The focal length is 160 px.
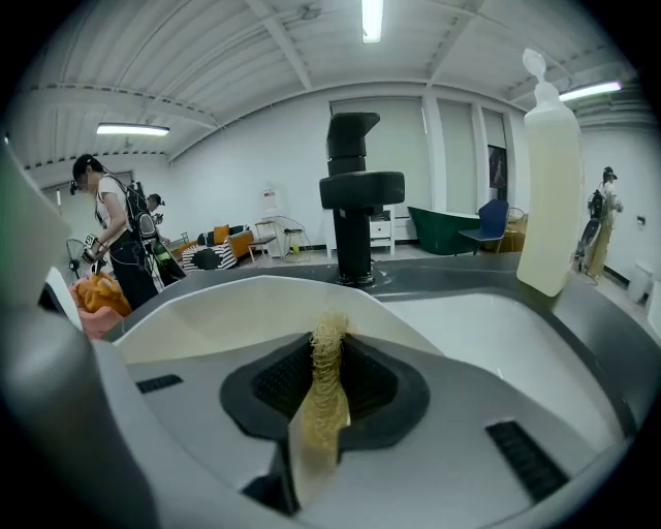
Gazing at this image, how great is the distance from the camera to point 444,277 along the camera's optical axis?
19.4 centimetres

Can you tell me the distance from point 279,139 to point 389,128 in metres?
1.94

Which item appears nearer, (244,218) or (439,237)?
(439,237)

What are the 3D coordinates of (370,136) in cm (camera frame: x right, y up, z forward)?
(69.1, 203.8, 219.3)

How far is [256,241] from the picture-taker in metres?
2.63

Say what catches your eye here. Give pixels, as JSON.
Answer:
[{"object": "scrubber", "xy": [322, 402]}]

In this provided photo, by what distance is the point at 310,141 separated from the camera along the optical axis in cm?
231.1

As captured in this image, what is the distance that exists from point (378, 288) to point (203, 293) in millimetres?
212

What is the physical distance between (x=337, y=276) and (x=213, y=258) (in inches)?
125.36

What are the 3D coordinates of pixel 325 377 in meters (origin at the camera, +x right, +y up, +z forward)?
(-0.002, -0.085, 0.095)

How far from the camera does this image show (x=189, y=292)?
23.5 centimetres

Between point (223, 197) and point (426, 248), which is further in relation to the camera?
point (223, 197)

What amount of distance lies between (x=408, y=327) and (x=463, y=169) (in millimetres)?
3478

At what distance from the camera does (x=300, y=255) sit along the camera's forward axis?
275.4 cm

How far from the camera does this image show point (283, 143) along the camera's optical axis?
2360mm

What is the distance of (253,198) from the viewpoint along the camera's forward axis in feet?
9.07

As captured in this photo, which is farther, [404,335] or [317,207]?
[317,207]

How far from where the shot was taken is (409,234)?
247.5cm
